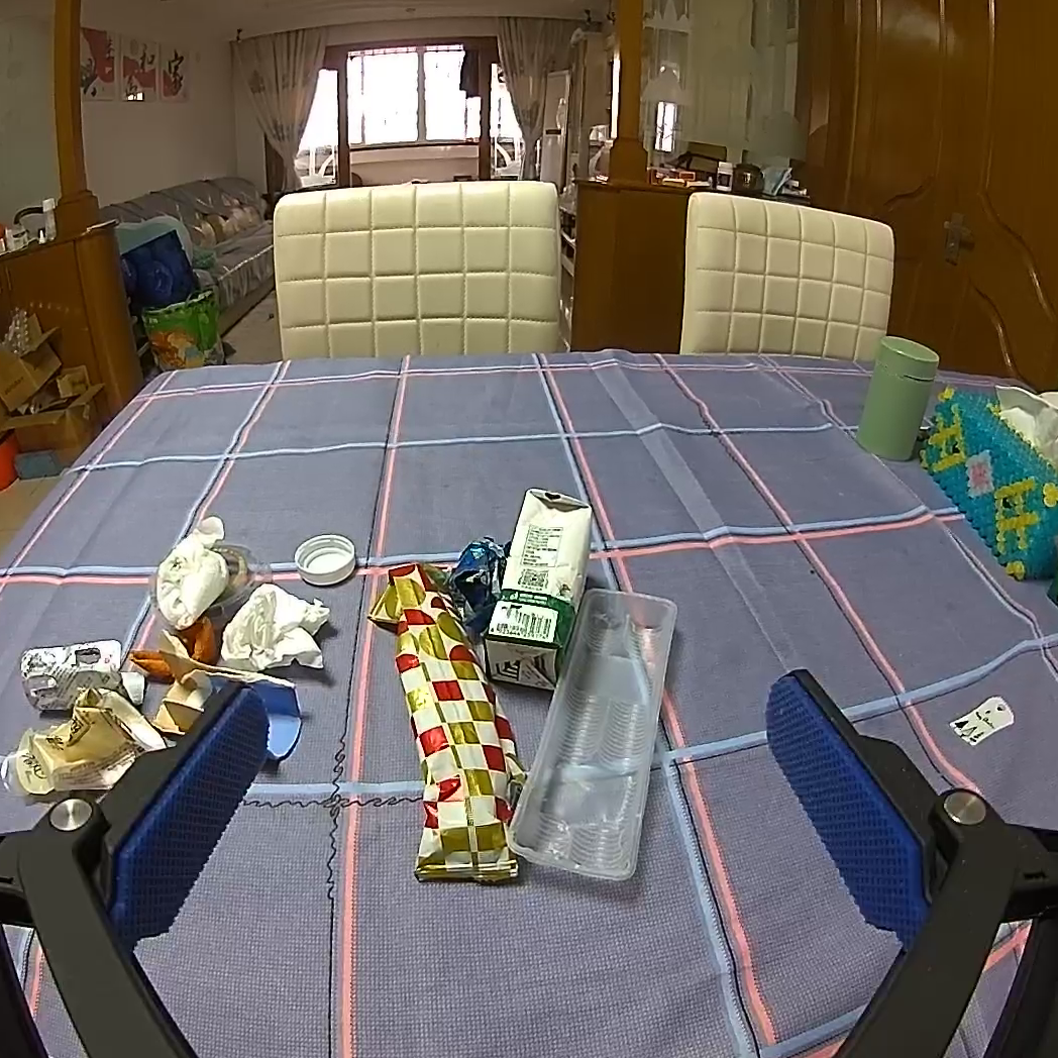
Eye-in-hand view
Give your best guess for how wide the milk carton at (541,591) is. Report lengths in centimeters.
4.1 cm

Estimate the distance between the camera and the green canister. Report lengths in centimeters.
48.7 cm

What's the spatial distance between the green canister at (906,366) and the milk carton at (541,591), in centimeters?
43.1 cm

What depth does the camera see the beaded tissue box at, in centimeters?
36.9 cm

